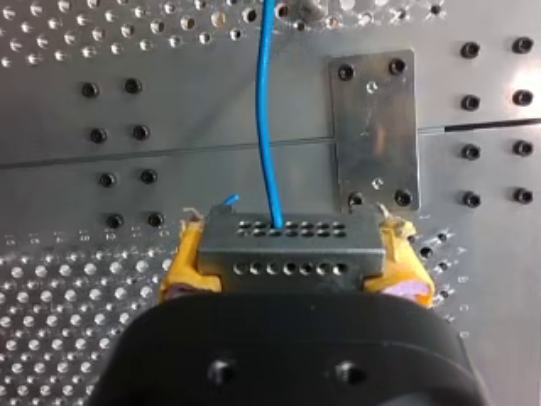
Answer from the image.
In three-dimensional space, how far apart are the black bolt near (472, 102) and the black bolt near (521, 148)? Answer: ~41 mm.
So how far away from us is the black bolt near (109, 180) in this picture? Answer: ~357 mm.
